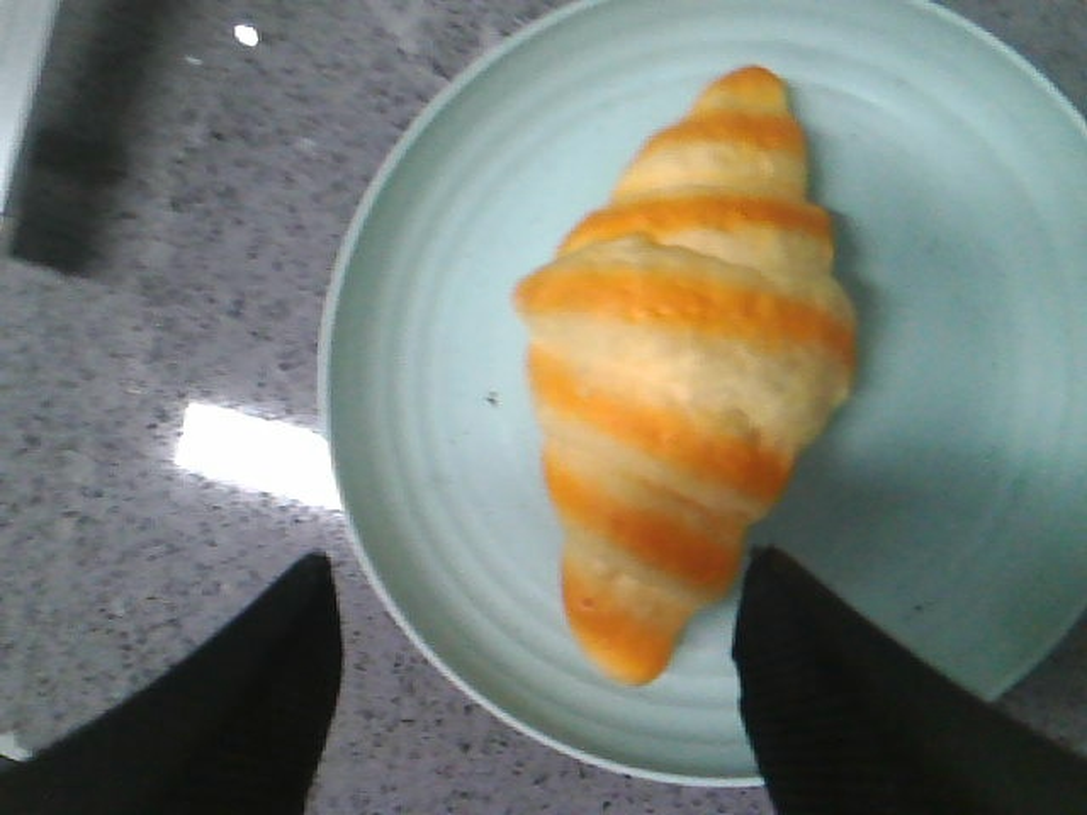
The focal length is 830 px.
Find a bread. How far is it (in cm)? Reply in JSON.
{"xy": [688, 314], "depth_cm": 18.5}
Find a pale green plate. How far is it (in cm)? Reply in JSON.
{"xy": [938, 508], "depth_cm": 21.3}
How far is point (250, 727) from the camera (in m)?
0.082
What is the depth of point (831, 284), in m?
0.195
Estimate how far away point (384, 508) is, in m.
0.224
